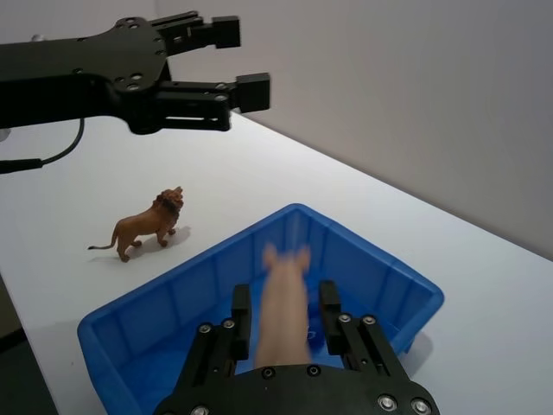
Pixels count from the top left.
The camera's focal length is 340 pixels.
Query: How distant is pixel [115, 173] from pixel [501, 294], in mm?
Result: I'd say 563 mm.
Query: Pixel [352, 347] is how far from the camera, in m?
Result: I'd say 0.131 m.
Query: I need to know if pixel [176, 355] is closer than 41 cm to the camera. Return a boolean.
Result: True
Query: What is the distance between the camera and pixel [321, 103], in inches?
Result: It's 23.5 in away.
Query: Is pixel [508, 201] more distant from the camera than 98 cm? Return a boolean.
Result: False
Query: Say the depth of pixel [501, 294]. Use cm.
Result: Roughly 37.2 cm.
